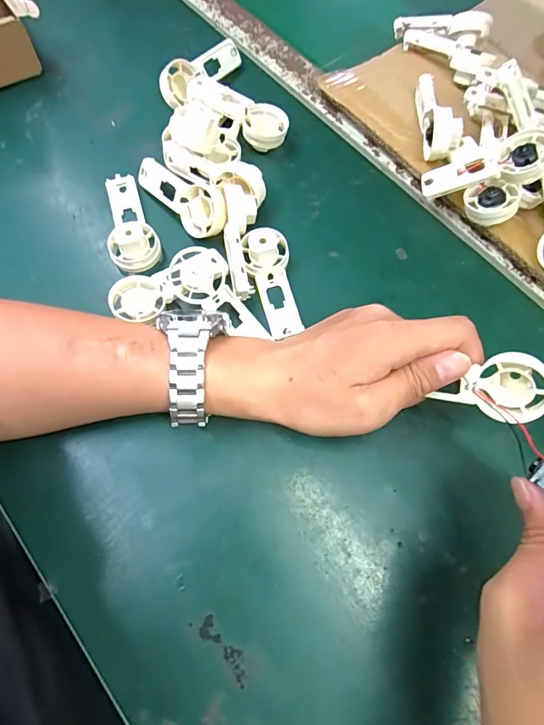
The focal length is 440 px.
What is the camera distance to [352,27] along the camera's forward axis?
2.157ft

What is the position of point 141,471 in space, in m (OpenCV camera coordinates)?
(-0.089, 0.075, 0.300)

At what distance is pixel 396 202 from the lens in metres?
0.383

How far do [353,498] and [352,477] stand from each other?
0.014m

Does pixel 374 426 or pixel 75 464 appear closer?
pixel 374 426

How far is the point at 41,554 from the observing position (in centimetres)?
28.4

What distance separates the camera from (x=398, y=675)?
0.846ft

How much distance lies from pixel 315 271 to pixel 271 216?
2.37 inches

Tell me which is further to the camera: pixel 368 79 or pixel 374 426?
pixel 368 79

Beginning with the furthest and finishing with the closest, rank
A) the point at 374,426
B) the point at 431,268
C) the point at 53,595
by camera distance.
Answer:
the point at 431,268
the point at 53,595
the point at 374,426

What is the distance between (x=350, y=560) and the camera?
0.283 meters

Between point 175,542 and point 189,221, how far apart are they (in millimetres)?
245

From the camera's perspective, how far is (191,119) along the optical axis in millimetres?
347

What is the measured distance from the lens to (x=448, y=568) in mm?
281

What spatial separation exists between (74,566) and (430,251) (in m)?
0.353

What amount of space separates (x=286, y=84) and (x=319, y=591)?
1.487ft

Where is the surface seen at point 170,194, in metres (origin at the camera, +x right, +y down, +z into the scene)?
(-0.083, -0.138, 0.359)

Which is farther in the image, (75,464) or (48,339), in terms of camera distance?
(75,464)

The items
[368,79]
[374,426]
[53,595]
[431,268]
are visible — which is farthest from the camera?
[368,79]

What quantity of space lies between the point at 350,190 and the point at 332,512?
0.269 m

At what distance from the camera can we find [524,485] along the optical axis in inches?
8.45

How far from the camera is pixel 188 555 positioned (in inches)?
11.23

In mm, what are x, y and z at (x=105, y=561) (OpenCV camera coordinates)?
(-108, 129, 283)
